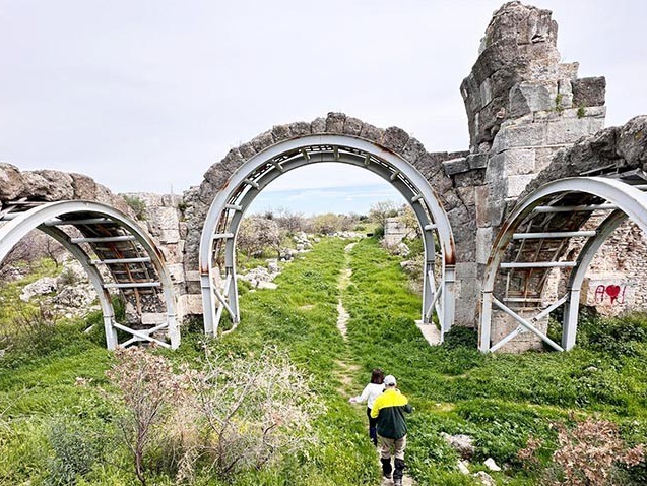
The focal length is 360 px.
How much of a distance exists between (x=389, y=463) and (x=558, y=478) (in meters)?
1.62

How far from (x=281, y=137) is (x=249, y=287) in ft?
20.9

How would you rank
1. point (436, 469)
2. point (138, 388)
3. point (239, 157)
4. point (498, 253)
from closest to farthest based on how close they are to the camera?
point (138, 388), point (436, 469), point (498, 253), point (239, 157)

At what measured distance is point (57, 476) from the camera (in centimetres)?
339

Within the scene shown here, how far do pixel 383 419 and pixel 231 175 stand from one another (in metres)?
5.48

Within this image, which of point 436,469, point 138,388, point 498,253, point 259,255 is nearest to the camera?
point 138,388

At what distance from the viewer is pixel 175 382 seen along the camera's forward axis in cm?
347

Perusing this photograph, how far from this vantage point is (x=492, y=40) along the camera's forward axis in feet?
23.0

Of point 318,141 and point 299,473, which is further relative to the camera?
point 318,141

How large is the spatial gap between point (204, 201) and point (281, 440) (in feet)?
17.5

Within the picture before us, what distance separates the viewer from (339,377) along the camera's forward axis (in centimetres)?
659

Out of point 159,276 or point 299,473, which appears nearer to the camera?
point 299,473

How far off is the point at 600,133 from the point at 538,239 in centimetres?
224

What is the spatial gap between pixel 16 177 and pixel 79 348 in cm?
401

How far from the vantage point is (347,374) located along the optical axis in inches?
265

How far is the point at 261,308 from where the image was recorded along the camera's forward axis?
32.8 ft

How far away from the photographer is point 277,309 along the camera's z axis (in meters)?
9.82

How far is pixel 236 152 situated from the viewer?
748 centimetres

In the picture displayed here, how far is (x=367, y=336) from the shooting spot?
27.5 feet

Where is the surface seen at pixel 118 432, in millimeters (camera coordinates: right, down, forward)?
(-2224, 2049, 3841)

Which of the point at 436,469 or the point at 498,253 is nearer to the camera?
the point at 436,469

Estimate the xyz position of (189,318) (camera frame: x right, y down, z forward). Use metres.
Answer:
(-3.08, 1.73, 8.18)

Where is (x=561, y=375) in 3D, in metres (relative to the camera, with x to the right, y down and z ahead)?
(3.72, 2.08, 5.78)
